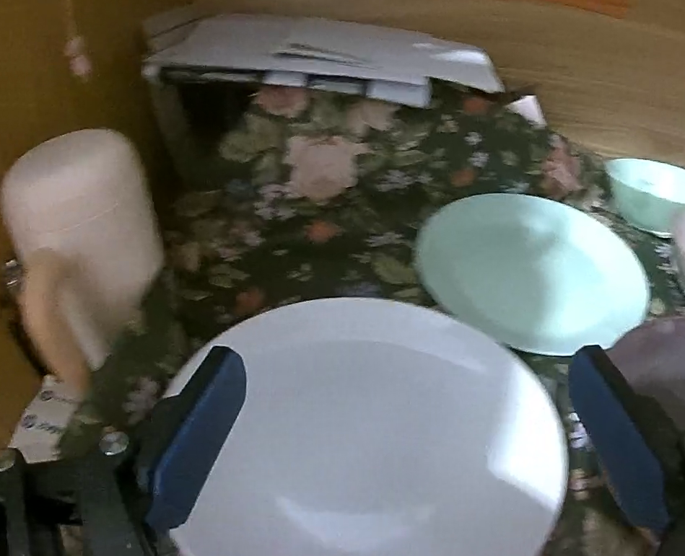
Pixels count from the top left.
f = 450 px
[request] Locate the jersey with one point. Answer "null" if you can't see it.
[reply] null
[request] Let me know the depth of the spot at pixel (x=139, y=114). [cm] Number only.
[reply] 31.2
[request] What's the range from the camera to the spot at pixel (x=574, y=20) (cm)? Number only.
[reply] 35.4
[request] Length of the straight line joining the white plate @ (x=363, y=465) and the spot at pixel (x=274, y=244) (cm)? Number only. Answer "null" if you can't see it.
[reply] 19.5
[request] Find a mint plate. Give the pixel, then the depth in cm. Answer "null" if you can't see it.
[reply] (x=532, y=263), 33.4 cm
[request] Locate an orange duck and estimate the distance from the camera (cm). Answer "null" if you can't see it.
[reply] null
